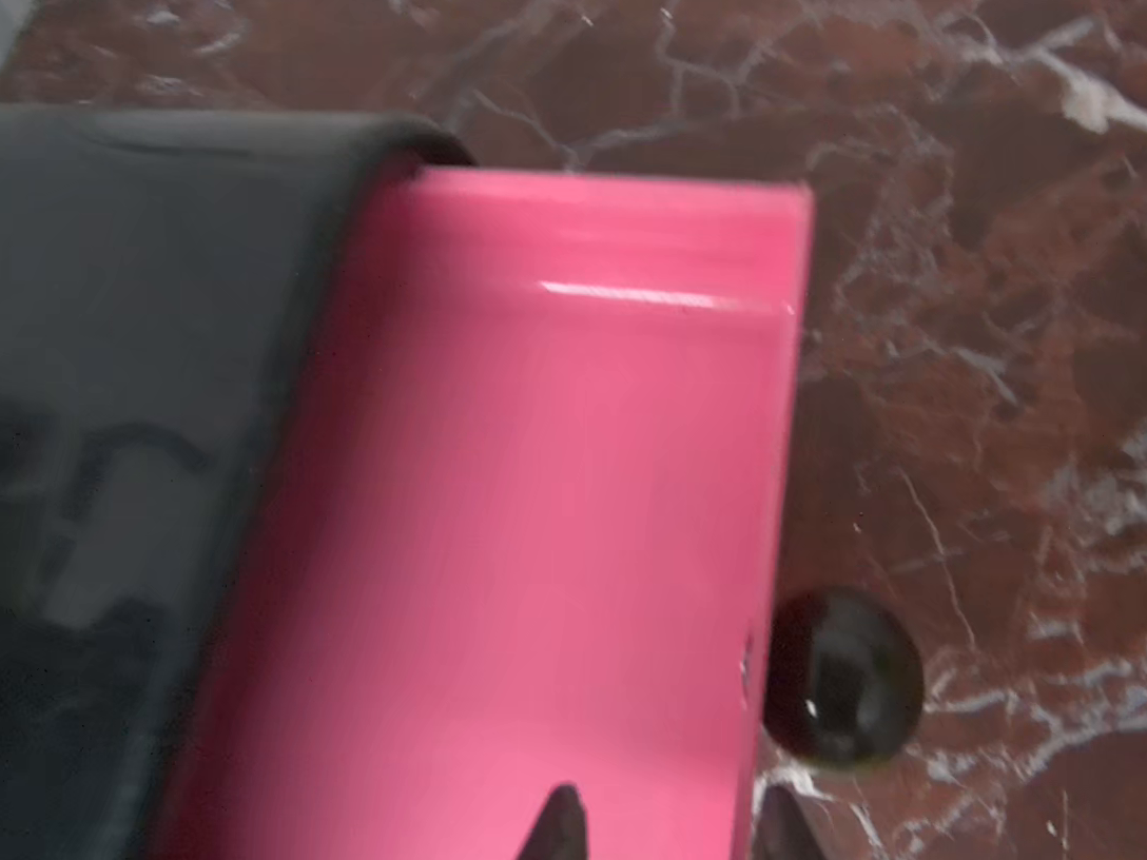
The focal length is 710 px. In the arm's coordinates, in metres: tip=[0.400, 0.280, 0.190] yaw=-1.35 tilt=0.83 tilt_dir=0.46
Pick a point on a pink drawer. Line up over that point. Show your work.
Pink drawer: at (507, 543)
Going straight down, the gripper lands at: (736, 770)
Error right in the picture ~ -0.051 m
Error up in the picture ~ 0.044 m
Picture right, in the arm's axes = (cos(yaw), sin(yaw)) = (cos(-1.35), sin(-1.35)) = (0.219, -0.976)
Picture up, in the arm's axes = (-sin(yaw), cos(yaw)) = (0.976, 0.219)
Move = error right * picture right + error up * picture up = -0.051 * (0.219, -0.976) + 0.044 * (0.976, 0.219) = (0.032, 0.059) m
New position = tip + move = (0.400, 0.280) + (0.032, 0.059) = (0.432, 0.339) m
Distance to move = sqrt(0.032**2 + 0.059**2) = 0.067 m
Lined up already (within 0.02 m)? 0.067 >= 0.02, so no
